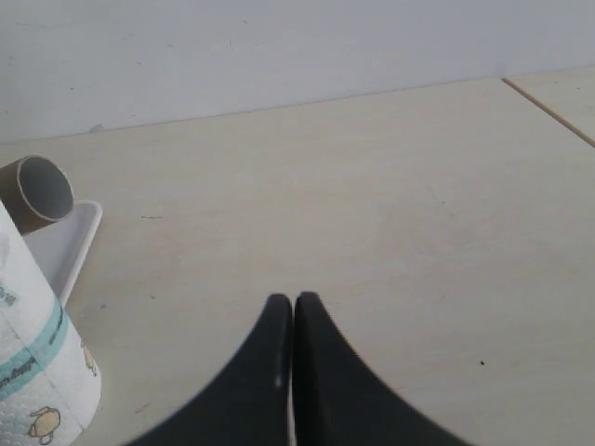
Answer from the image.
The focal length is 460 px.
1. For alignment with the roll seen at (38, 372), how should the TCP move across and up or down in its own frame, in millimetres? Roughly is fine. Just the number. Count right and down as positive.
(-141, 104)
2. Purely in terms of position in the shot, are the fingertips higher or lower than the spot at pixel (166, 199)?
lower
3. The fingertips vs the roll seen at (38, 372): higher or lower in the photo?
higher
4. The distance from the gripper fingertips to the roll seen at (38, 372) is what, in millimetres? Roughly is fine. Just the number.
205
